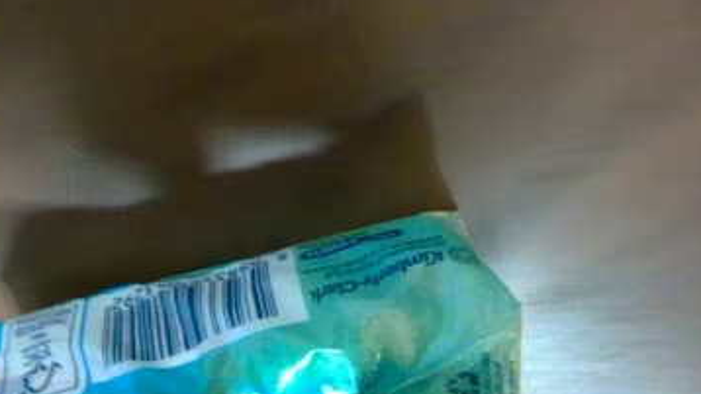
The barcode length? Answer: 2.6 centimeters
Could you estimate how far the barcode is from the camera? Answer: 9.1 centimeters
